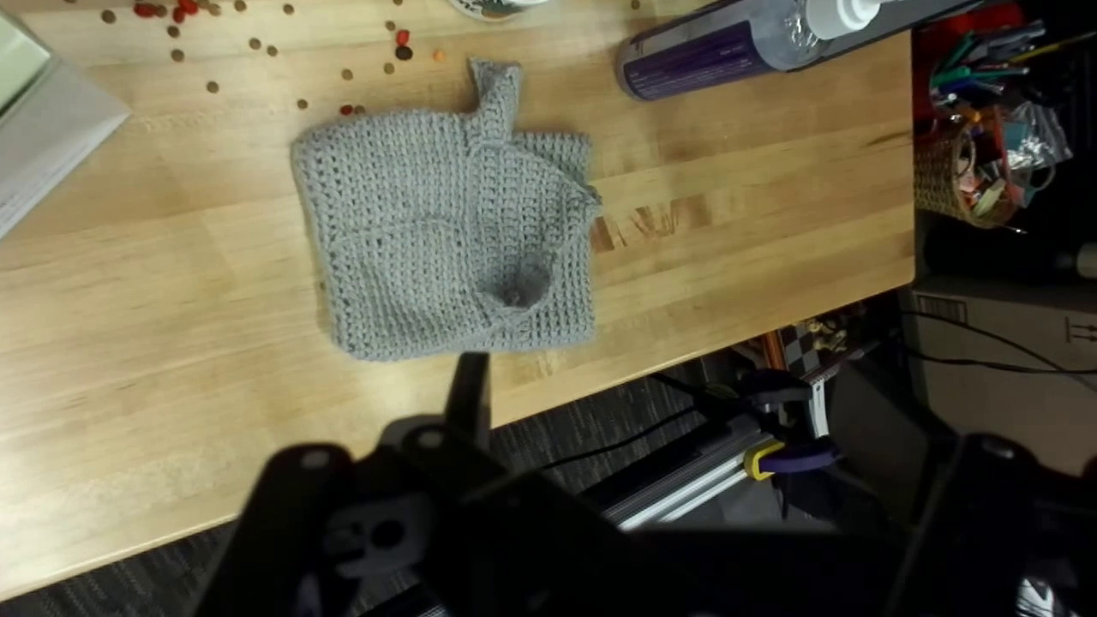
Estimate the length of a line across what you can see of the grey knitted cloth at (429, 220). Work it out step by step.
Real size ≈ 18.2 cm
Endpoints: (312, 246), (592, 186)
Size in the image = √((592 - 312)² + (246 - 186)²) = 286 px
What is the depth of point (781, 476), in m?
0.609
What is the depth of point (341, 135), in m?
0.350
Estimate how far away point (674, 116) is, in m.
0.471
